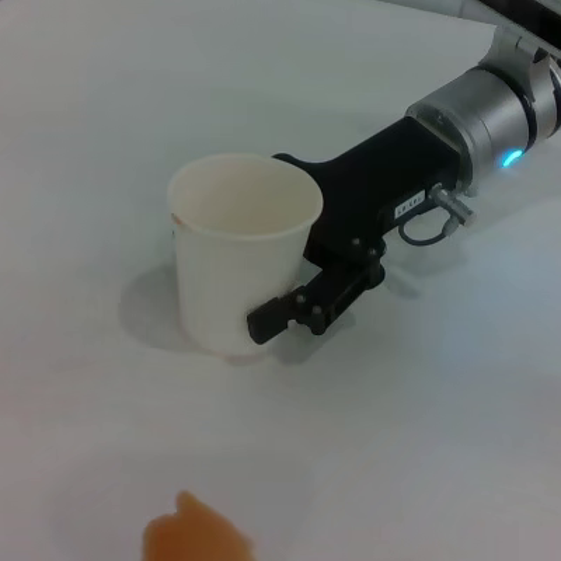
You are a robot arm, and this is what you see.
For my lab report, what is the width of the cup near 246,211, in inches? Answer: 2.3
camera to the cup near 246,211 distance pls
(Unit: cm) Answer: 42.2
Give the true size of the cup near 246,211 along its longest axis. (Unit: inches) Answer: 3.9
